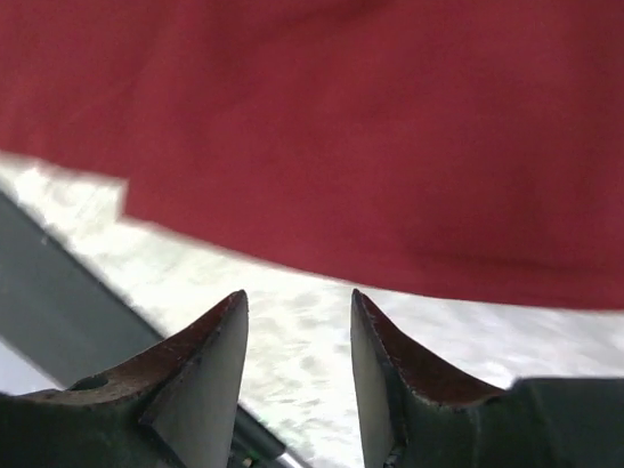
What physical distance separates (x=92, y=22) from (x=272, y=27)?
86 millimetres

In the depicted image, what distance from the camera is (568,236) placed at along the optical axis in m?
0.22

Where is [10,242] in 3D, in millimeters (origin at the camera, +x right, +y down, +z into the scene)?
(-195, 6, 287)

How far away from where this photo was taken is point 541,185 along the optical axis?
210 millimetres

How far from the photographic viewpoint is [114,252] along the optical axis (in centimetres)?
27.9

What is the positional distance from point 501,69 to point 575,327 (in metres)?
0.15

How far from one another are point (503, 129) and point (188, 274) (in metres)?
0.19

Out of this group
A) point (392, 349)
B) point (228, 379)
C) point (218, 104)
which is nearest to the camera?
point (392, 349)

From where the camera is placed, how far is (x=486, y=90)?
0.19 meters

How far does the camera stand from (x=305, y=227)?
0.802 ft

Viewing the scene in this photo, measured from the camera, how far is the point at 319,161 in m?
0.22

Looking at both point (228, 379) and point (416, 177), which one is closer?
point (228, 379)

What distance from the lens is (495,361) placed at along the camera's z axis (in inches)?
10.51

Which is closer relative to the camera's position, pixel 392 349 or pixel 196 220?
pixel 392 349

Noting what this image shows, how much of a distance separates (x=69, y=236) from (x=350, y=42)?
0.21 meters

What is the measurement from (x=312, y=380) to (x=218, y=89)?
7.72 inches

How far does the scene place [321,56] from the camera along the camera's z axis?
0.20 metres

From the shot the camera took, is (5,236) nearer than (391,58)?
No

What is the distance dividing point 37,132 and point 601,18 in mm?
273

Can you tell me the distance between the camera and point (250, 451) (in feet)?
1.12

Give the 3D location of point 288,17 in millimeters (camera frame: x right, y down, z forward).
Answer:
(-10, -92, 193)

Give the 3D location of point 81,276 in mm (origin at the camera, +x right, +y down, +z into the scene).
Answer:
(-152, 28, 293)

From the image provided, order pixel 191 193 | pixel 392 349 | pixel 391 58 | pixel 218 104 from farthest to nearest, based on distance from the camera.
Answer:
pixel 191 193 → pixel 218 104 → pixel 391 58 → pixel 392 349
